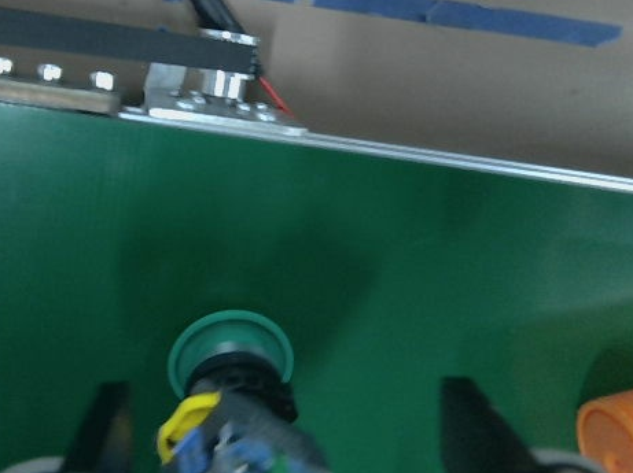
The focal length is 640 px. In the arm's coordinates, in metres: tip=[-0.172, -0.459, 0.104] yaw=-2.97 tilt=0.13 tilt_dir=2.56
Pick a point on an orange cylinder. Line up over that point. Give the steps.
Orange cylinder: pixel (622, 427)
Going straight down, the gripper lands at: (263, 346)
Error right in the picture ~ 0.111 m
Error up in the picture ~ -0.029 m
Picture right, in the arm's axes = (cos(yaw), sin(yaw)) = (cos(-2.97), sin(-2.97)) = (-0.985, -0.171)
Picture up, in the arm's axes = (-sin(yaw), cos(yaw)) = (0.171, -0.985)
Move = error right * picture right + error up * picture up = 0.111 * (-0.985, -0.171) + (-0.029) * (0.171, -0.985) = (-0.114, 0.010) m
Target = tip + move = (-0.172, -0.459) + (-0.114, 0.010) = (-0.286, -0.449) m
Length of the move = sqrt((-0.114)**2 + 0.010**2) = 0.114 m
Already lined up (within 0.02 m)? 0.114 >= 0.02, so no
